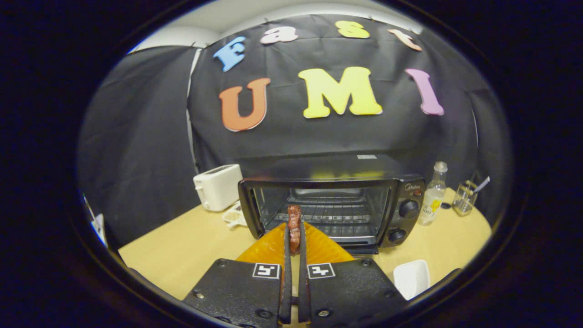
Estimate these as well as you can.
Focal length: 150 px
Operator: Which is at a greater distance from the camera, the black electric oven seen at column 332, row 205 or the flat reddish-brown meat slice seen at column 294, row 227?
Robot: black electric oven
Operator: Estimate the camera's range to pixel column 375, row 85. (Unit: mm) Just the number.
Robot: 492
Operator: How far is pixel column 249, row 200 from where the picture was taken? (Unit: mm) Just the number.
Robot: 299
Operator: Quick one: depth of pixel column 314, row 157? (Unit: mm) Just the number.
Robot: 654
